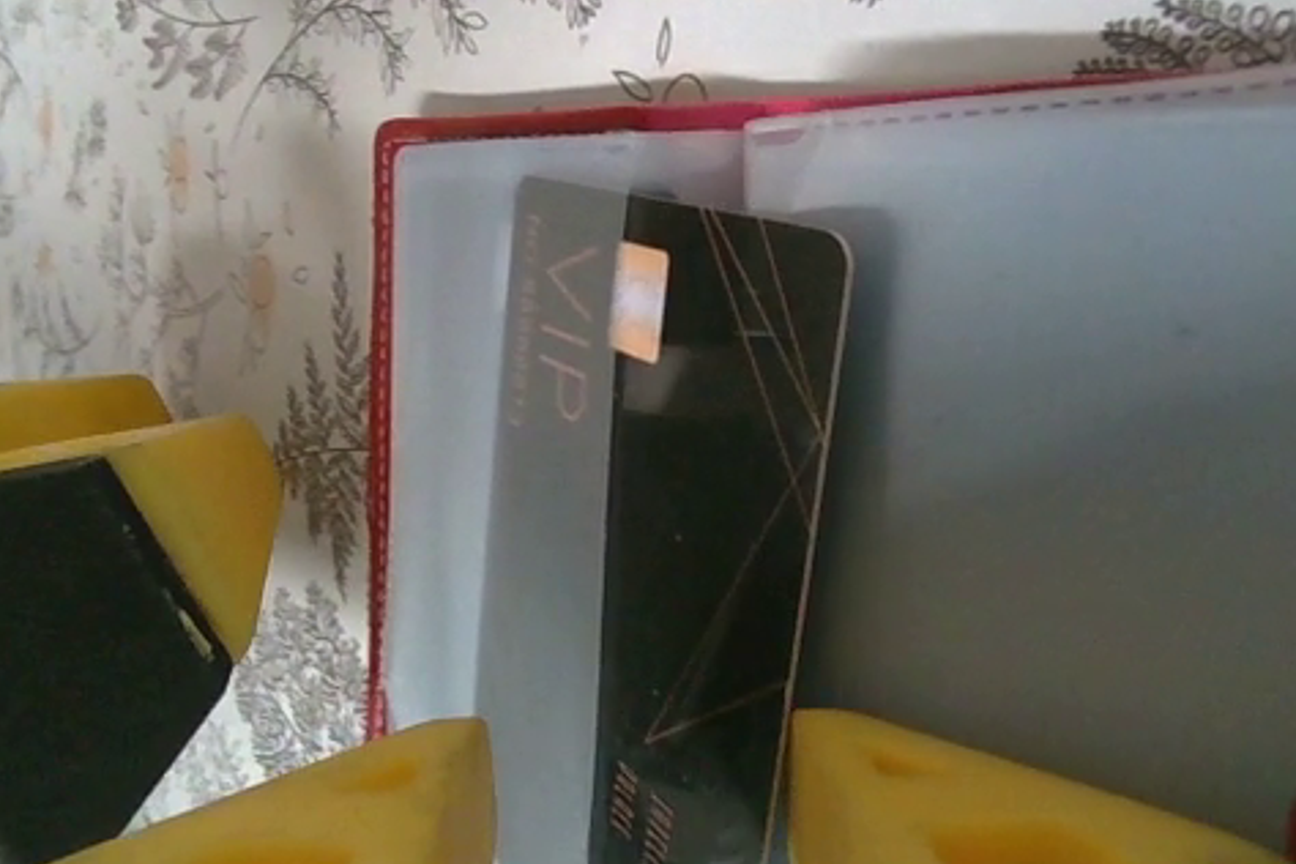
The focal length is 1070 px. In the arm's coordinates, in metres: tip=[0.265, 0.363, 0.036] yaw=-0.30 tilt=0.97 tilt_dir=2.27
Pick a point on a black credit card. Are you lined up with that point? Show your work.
Black credit card: at (709, 523)
Going straight down, the gripper lands at: (756, 729)
Error right in the image ~ -0.006 m
Error up in the image ~ 0.019 m
Image right, in the arm's axes = (cos(yaw), sin(yaw)) = (cos(-0.30), sin(-0.30)) = (0.955, -0.296)
Image up, in the arm's axes = (-sin(yaw), cos(yaw)) = (0.296, 0.955)
Move = error right * image right + error up * image up = -0.006 * (0.955, -0.296) + 0.019 * (0.296, 0.955) = (0.000, 0.020) m
Goal = tip + move = (0.265, 0.363) + (0.000, 0.020) = (0.265, 0.383) m
Length of the move = sqrt(0.000**2 + 0.020**2) = 0.02000 m
Lined up (within 0.02 m)? 0.02000 >= 0.02, so no
